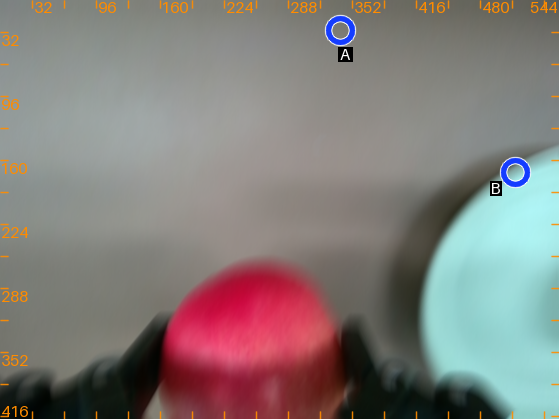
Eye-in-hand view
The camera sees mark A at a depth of 24 centimetres.
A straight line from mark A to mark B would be 16 centimetres long.
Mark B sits 23 centimetres from the camera.
